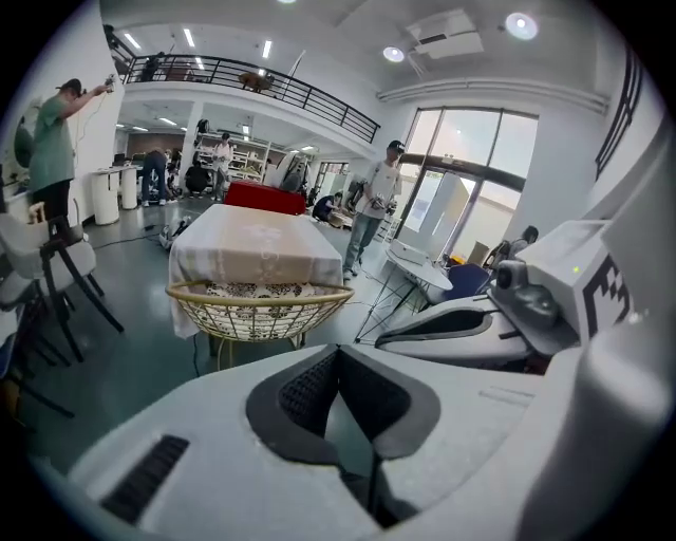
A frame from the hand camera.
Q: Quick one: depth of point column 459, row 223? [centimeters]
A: Depth: 300.4 cm.
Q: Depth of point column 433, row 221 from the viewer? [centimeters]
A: That's 248.3 cm.
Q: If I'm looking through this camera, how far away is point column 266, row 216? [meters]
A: Roughly 0.877 m.
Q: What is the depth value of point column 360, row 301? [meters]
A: Around 1.589 m.
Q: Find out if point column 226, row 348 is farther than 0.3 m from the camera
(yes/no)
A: Yes
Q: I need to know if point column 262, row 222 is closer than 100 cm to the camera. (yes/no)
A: Yes
